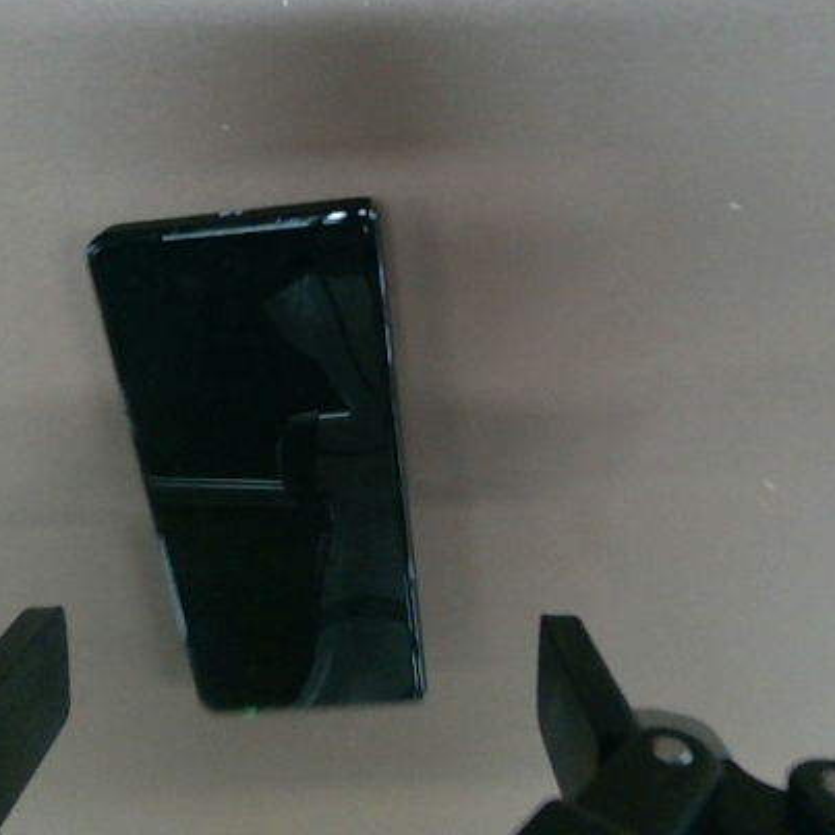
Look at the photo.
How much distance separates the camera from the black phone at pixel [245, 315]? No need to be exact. Roughly 20 cm.
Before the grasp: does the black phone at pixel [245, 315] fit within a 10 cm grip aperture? yes
